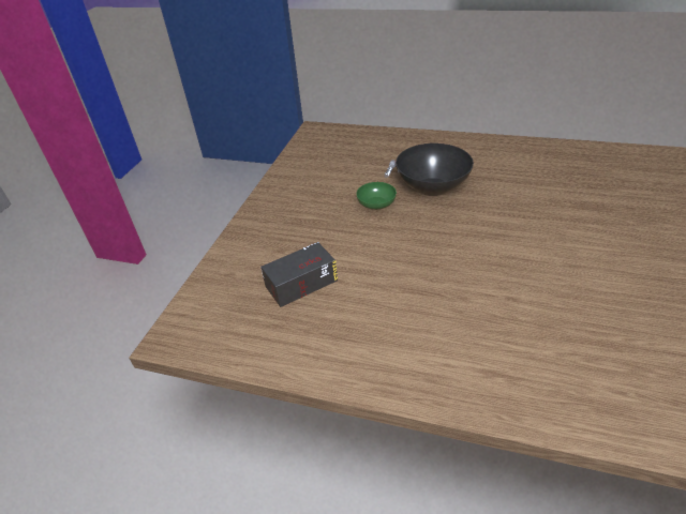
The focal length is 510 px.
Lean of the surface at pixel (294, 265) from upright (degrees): 90
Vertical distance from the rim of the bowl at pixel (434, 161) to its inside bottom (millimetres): 61
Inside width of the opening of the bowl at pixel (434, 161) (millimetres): 154
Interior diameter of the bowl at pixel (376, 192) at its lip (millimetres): 79
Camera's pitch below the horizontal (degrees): 41
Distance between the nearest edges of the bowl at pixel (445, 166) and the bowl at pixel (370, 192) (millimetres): 24
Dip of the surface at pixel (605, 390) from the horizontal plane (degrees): 0
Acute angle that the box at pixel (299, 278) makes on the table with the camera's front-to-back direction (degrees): 62
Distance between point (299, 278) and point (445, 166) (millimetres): 462
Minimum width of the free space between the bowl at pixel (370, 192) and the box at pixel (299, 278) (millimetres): 166
